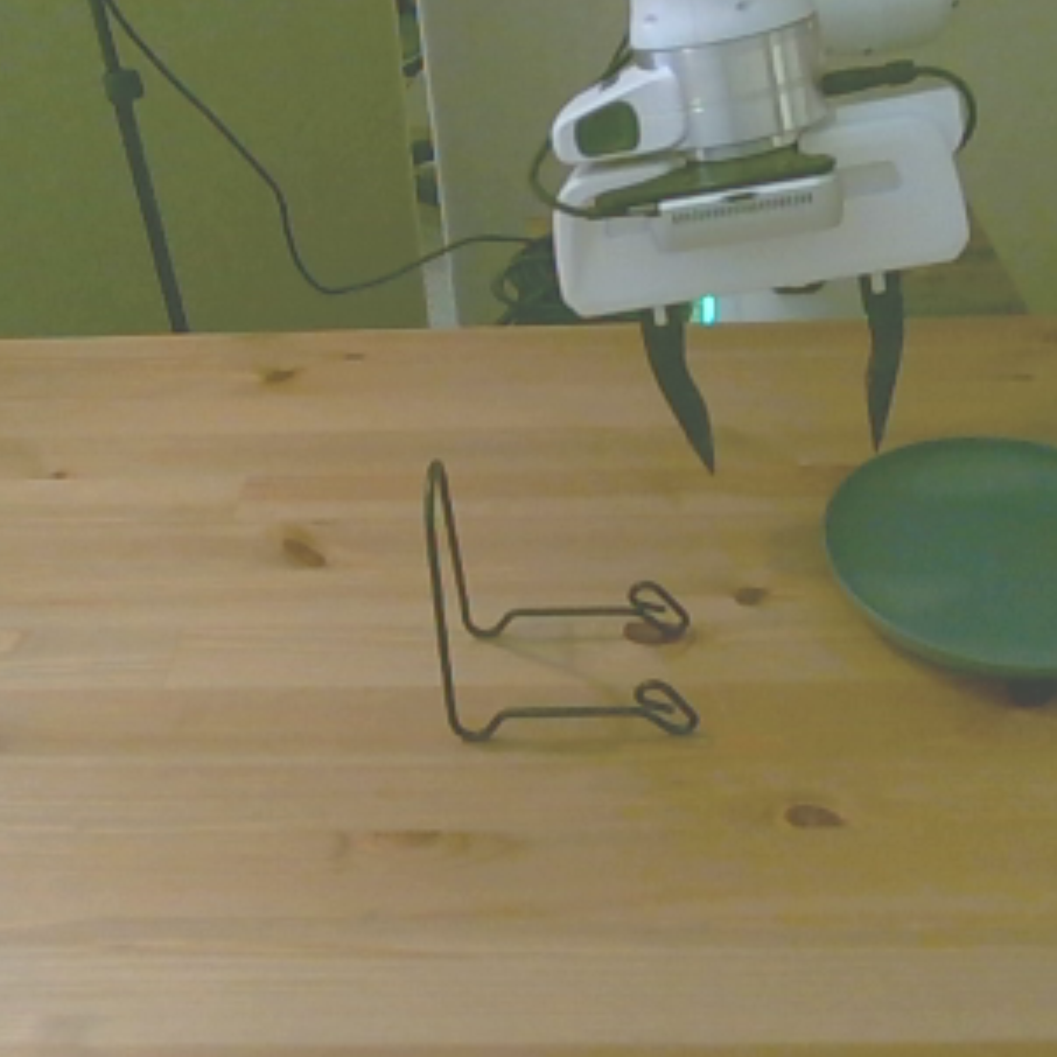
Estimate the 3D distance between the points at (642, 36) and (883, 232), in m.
0.15
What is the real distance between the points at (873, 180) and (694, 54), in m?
0.11
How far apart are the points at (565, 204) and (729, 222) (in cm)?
8.0
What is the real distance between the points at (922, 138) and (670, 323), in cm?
15.2
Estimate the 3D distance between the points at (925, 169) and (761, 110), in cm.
8.6
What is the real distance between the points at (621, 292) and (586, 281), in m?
0.02
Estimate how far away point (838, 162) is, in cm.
64.5
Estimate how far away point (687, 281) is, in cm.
67.7
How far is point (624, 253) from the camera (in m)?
0.68
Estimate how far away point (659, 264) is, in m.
0.68
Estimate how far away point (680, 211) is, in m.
0.67
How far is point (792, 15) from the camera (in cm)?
60.8
